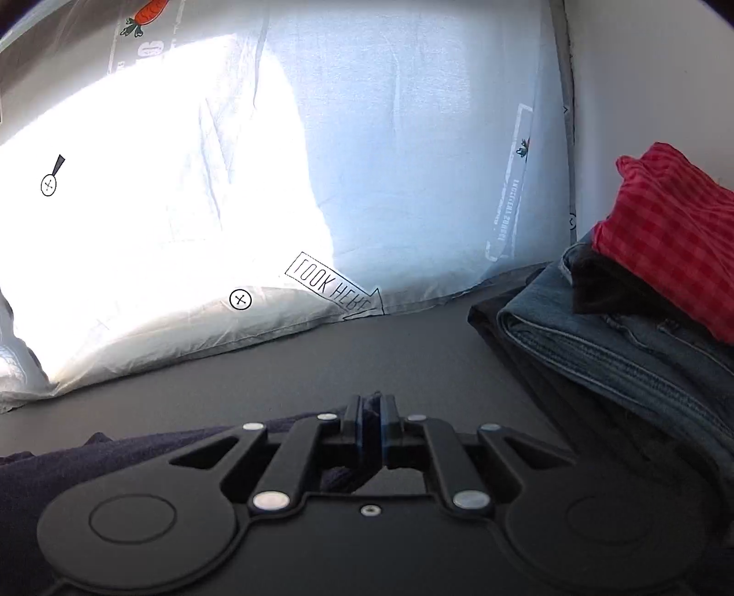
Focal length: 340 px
(1) Quick one: depth of the point at 554,275? No need to be exact.
Solution: 12 inches.
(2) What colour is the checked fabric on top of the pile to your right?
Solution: It is red with a darker check pattern.
(3) How far apart, point to point, are the white sheet at 184,206 and the point at 566,561? No need to be exact.
Solution: 16 inches.
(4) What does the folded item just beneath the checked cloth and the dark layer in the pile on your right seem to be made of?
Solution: It seems to be made of denim.
(5) Distance between the point at 554,275 and the point at 498,320 please
No need to be exact.
Solution: 3 inches.
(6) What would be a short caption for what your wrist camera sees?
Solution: Gripper over clothes on a grey surface
(7) What depth does the camera see the white sheet at 184,206 at? No need to be exact.
Solution: 13 inches.
